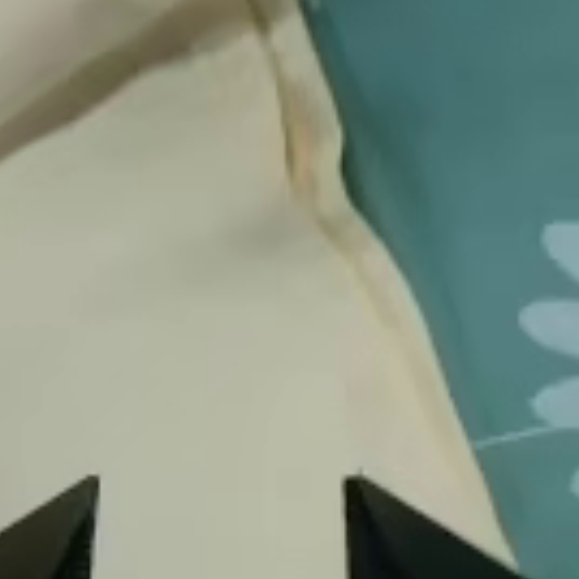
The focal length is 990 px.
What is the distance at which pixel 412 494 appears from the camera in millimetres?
253

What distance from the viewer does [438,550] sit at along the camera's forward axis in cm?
15.8

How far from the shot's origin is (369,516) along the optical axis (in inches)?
6.90

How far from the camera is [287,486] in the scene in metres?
0.263

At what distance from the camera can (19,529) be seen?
15.9 centimetres

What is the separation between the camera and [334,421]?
25.4 centimetres

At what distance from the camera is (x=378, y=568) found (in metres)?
0.170

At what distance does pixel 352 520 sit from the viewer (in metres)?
0.187
